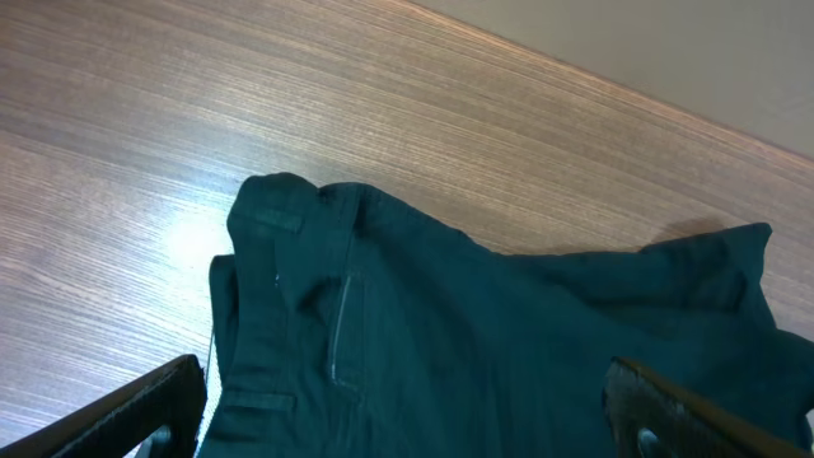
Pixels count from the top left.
(1) Could you estimate how far the black fabric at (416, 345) is from the fingertips of the gripper in inches? A rough figure will do.
Solution: 9
